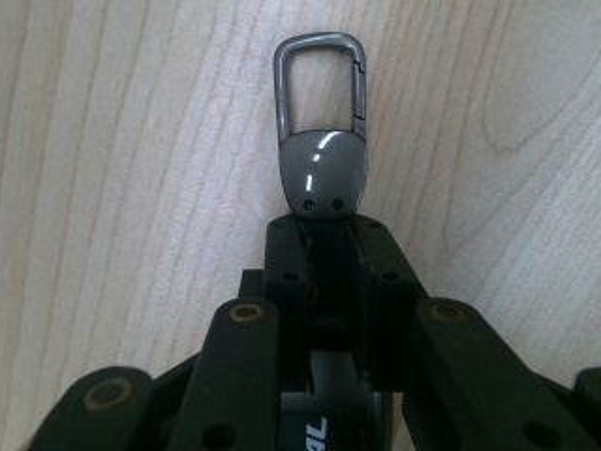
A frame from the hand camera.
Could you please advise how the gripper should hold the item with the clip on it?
Grip its solid body gently
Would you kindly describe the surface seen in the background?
It is a pale surface with a wood-grain pattern.
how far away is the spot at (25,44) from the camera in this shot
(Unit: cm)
That's 9.9cm.
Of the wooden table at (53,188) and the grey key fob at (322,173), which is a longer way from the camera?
The wooden table is farther.
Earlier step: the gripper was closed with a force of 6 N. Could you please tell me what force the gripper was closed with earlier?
The gripper was closed with a force of 6 N.
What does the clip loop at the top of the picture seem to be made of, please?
Shiny grey metal
